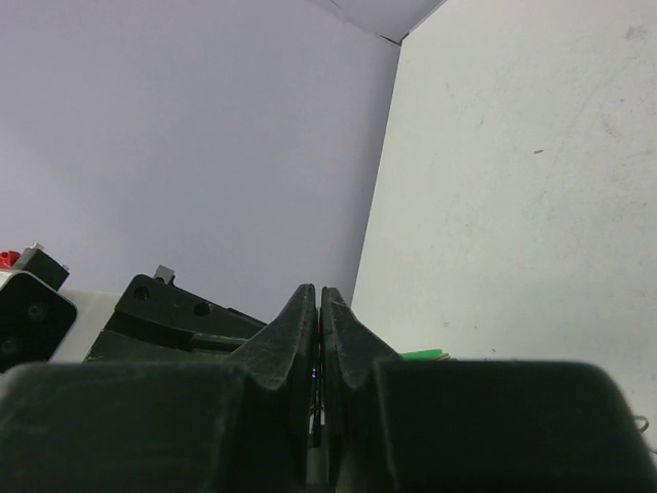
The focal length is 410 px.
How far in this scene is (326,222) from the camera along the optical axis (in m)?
0.82

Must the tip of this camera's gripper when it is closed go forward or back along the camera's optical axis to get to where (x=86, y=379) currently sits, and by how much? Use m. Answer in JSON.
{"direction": "back", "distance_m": 0.117}

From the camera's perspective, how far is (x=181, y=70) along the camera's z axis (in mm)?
727

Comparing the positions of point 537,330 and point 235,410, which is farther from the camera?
point 537,330

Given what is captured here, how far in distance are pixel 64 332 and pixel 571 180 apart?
0.43m

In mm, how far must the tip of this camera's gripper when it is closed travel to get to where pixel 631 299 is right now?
299

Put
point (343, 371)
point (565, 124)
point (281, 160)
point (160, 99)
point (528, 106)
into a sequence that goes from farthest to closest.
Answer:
1. point (281, 160)
2. point (160, 99)
3. point (528, 106)
4. point (565, 124)
5. point (343, 371)

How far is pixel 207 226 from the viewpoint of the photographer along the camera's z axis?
2.401 feet

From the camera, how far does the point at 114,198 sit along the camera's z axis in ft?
2.21

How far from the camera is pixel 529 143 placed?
1.511 feet

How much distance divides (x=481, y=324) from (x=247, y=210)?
470 mm

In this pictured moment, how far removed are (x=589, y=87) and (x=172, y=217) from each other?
2.058 feet

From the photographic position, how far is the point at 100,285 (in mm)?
659

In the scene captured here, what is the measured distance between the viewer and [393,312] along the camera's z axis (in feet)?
2.09

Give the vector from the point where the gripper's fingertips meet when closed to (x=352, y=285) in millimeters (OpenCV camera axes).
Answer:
(57, 64, 686)

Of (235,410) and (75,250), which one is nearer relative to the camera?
(235,410)

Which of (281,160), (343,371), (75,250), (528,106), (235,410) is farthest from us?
(281,160)

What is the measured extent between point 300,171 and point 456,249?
1.253 ft

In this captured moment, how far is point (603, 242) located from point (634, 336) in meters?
0.08

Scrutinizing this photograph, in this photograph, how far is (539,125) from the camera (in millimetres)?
453

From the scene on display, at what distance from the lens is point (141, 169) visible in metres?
0.69

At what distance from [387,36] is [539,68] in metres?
0.49

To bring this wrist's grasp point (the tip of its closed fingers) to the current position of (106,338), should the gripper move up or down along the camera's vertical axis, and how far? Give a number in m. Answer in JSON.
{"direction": "down", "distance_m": 0.025}

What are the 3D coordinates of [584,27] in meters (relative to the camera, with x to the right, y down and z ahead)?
(0.277, -0.234, 0.429)

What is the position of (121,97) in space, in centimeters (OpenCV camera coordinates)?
(-35.1, -25.4, 68.7)

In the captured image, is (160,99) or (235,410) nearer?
(235,410)

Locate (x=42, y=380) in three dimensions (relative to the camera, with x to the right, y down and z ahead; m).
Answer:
(-0.023, 0.011, 0.032)
